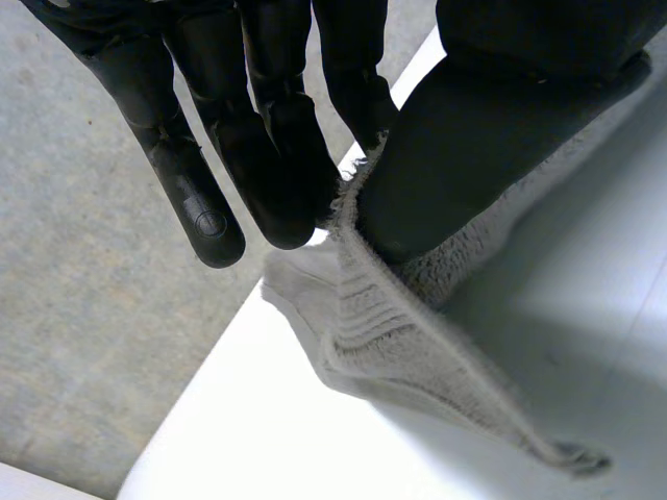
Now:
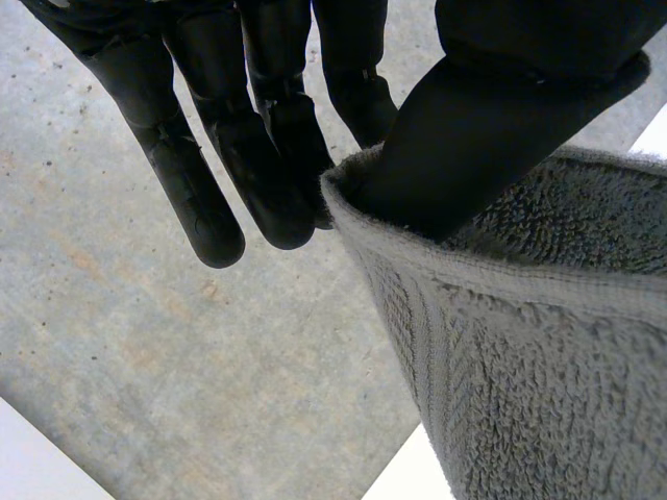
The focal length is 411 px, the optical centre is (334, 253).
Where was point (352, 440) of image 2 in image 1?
[187, 304]
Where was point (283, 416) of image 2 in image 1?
[98, 288]
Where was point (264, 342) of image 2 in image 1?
[56, 205]
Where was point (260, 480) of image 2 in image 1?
[80, 361]
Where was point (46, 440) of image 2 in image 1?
out of view
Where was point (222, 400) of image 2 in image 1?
[10, 280]
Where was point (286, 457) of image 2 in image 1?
[109, 333]
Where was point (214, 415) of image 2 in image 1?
[2, 298]
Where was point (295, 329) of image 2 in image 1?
[97, 188]
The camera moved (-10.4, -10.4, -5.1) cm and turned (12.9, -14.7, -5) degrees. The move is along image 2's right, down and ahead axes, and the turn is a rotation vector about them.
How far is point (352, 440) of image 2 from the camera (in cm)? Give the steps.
In image 1: (187, 304)
Lens distortion: small
Corrected for the turn = (187, 304) rotated by (-12.9, 14.7, 5) degrees = (286, 388)
Disparity in x = 286 - 352 = -66 px
Pixels from centre = 286 - 334 = -48 px
Depth = (focal length * move right - pixels from centre * move ahead) / disparity = (411 * (-10.4) - (-48) * (-5.1)) / (-66) = (-4274.4 - 244.8) / (-66) = -4519.2 / (-66) = 68.5 cm
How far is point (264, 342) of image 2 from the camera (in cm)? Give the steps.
In image 1: (56, 205)
Lens distortion: small
Corrected for the turn = (56, 205) rotated by (-12.9, 14.7, 5) degrees = (191, 282)
Disparity in x = 191 - 264 = -73 px
Pixels from centre = 191 - 334 = -143 px
Depth = (focal length * move right - pixels from centre * move ahead) / disparity = (411 * (-10.4) - (-143) * (-5.1)) / (-73) = (-4274.4 - 729.3) / (-73) = -5003.7 / (-73) = 68.5 cm
